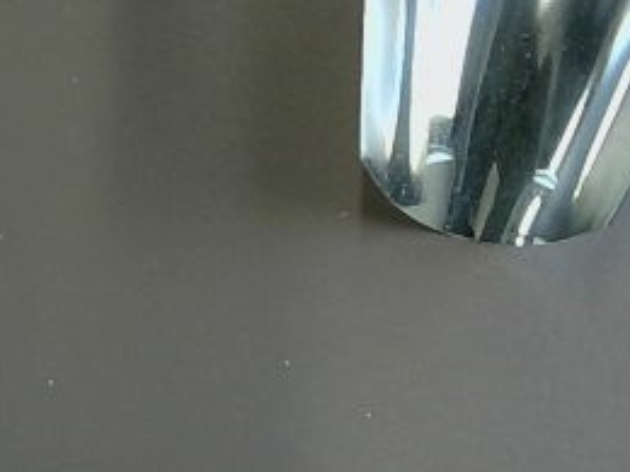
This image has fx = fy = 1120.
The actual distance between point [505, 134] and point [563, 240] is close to 3.2 centimeters.
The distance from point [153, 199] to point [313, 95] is 5.4 centimeters.
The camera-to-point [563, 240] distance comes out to 29.8 centimeters.
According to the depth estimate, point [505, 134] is 29.9 centimeters from the camera.
